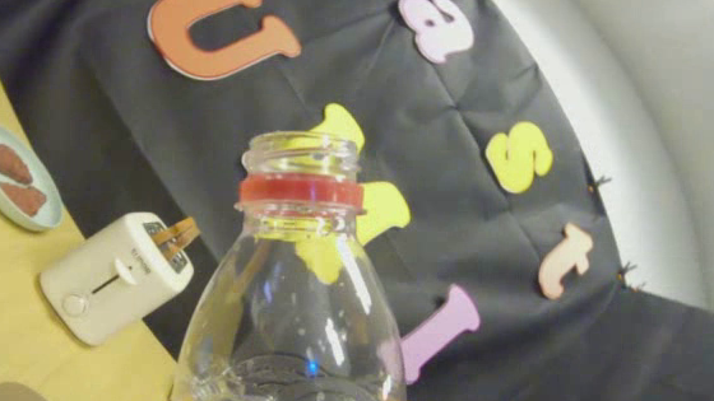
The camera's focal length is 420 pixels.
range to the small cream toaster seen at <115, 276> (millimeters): 423
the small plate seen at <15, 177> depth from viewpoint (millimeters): 494
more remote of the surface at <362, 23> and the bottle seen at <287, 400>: surface at <362, 23>
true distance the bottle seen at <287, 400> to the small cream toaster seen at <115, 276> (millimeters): 438
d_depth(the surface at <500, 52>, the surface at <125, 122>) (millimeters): 459
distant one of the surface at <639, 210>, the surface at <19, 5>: surface at <639, 210>
